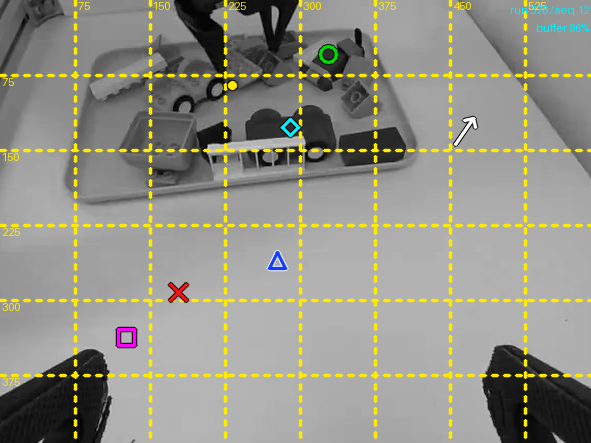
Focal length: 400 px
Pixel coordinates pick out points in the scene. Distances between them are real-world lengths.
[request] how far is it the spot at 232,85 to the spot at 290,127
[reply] 13.2 cm
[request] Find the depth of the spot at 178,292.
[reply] 35.3 cm
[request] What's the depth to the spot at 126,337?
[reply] 32.9 cm
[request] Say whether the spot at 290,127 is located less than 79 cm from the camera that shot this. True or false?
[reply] true
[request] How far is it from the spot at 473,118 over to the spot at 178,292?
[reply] 39.2 cm
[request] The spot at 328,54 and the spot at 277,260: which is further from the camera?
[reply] the spot at 328,54
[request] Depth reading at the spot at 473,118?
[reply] 48.3 cm
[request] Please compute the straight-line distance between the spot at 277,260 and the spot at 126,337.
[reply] 14.3 cm
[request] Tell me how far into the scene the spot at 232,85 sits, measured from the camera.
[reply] 51.0 cm
